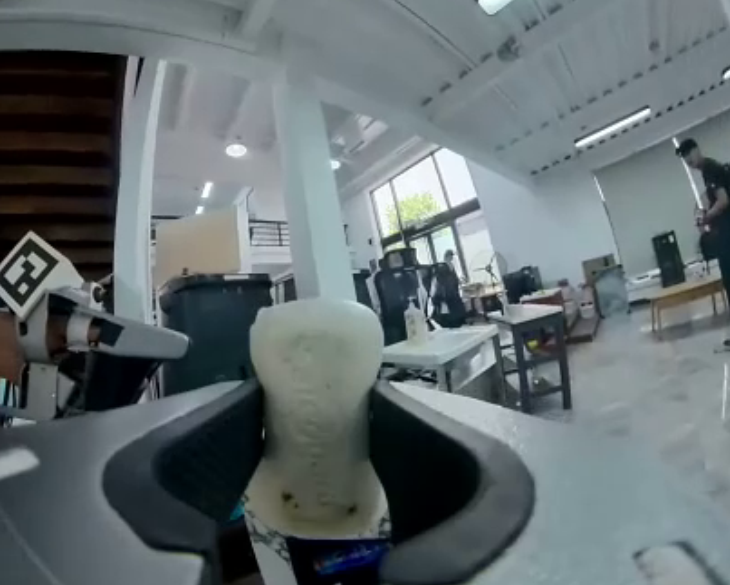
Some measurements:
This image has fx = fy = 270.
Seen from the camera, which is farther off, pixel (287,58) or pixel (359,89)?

pixel (359,89)

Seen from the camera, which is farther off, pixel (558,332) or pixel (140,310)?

pixel (558,332)

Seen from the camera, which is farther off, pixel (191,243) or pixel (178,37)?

pixel (191,243)

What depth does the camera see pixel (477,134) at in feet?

9.9

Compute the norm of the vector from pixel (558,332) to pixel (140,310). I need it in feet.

8.1

